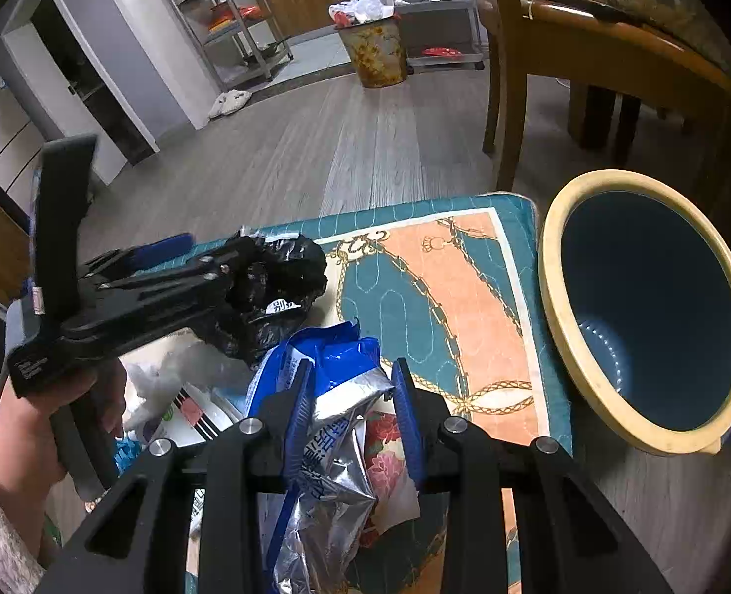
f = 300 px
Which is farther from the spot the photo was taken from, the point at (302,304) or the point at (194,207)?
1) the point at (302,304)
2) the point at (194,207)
2
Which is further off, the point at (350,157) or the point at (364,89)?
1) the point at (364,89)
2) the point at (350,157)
1
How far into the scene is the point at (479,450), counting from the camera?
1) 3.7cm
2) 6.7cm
2
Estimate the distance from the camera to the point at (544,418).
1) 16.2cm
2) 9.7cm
1
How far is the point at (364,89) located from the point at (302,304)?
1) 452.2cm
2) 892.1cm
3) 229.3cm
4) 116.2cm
4
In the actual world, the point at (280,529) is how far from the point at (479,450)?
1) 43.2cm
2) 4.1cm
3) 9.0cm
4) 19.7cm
3
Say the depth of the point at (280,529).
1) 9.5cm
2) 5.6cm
1
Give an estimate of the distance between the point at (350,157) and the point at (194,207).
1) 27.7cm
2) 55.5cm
2
